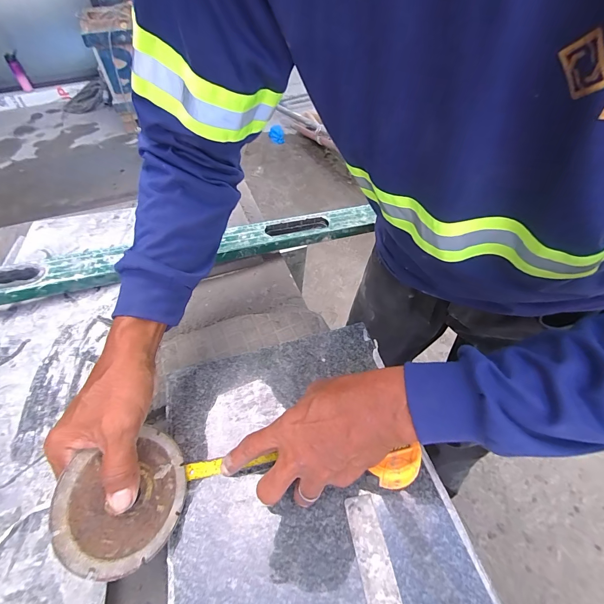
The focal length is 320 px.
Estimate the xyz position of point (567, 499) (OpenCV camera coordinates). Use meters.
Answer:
(0.811, 0.603, 0.975)

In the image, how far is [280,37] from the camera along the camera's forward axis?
0.767 feet

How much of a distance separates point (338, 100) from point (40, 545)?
45.2 cm

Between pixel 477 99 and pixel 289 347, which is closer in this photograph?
pixel 477 99

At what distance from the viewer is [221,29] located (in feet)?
0.762

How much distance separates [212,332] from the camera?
1.458 ft

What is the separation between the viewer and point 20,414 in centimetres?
35.8

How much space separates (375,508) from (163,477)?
0.195 meters

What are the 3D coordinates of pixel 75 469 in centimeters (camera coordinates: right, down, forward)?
(-17.0, 12.7, 24.1)

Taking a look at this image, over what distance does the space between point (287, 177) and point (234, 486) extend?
83.60 inches

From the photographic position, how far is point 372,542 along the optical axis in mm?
279

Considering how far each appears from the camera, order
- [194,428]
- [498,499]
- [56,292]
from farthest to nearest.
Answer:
1. [498,499]
2. [56,292]
3. [194,428]

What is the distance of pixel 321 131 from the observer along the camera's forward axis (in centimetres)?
206.4

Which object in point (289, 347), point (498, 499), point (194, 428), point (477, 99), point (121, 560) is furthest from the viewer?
point (498, 499)

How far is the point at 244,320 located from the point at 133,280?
0.586 ft

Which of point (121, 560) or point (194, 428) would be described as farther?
point (194, 428)

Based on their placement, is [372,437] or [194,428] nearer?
[372,437]

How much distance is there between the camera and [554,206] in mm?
200

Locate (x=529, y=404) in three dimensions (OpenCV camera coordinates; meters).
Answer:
(0.147, 0.066, 0.207)

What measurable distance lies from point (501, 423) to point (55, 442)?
32.1 centimetres

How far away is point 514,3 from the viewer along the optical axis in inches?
5.50

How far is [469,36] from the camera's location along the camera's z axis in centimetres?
15.6

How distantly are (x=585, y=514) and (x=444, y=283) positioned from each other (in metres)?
1.135
